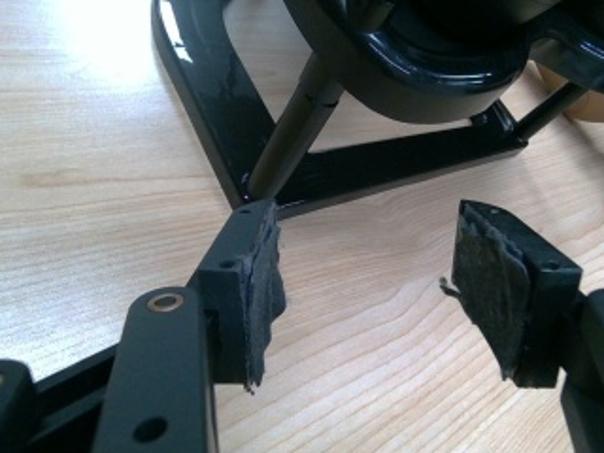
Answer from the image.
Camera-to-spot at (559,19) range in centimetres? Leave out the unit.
19.3
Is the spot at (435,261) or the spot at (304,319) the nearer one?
spot at (304,319)
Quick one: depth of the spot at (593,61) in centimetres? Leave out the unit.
20.5
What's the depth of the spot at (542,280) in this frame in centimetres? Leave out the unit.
6.9
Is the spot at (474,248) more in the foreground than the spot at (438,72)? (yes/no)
yes
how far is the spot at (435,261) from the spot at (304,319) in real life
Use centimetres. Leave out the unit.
9.4
